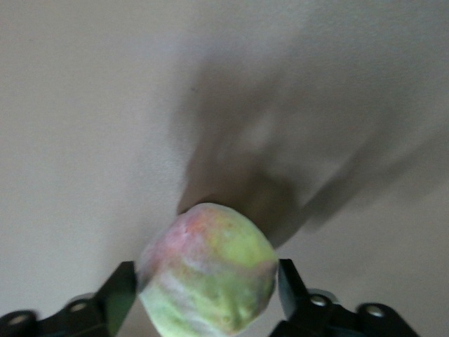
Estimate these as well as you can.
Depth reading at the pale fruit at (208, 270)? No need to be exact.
123 millimetres
